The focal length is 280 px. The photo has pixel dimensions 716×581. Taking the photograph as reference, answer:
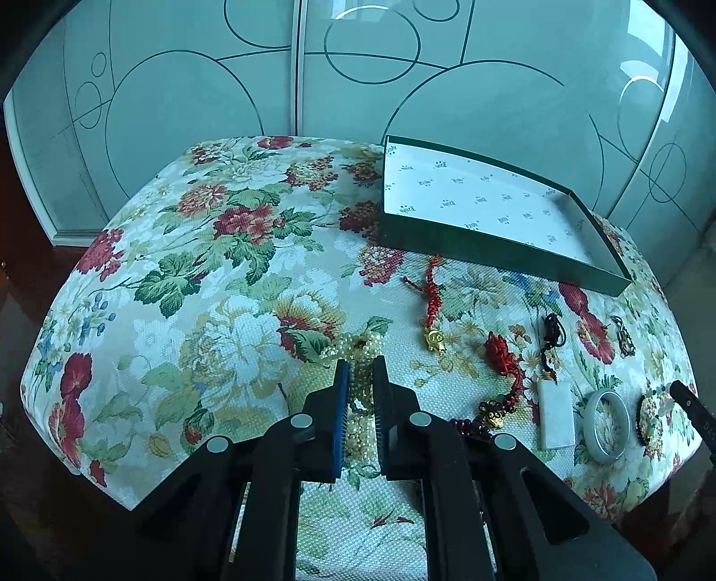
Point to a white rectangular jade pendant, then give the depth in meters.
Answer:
[556,416], 0.150 meters

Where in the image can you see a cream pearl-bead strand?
(360, 358)

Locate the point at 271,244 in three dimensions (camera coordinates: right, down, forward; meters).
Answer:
(-0.080, -0.048, 0.231)

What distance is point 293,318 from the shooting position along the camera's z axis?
188mm

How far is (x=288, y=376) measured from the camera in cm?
16.3

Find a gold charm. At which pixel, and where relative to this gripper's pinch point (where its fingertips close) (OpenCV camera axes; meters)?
[435,342], offset (0.050, -0.006, 0.050)

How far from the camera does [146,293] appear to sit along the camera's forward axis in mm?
186

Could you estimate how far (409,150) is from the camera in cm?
35.2

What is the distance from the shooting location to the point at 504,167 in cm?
34.8

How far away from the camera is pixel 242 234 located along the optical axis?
0.24 metres

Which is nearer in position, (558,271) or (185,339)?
(185,339)

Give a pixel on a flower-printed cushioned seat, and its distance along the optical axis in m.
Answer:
(215, 277), 0.203 m

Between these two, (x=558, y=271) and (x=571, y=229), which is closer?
(x=558, y=271)

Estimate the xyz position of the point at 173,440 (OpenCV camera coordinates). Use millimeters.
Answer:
(-116, 88, 123)

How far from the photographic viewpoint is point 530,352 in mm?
189

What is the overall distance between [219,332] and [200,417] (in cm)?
6.2

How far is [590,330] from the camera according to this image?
20.9 centimetres

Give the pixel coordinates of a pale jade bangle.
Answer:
(607,425)

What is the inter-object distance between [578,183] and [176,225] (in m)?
0.70

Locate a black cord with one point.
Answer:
[553,335]

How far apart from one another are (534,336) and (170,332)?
292 mm

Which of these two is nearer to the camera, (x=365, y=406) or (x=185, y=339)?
(x=365, y=406)

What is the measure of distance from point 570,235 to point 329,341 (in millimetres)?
377
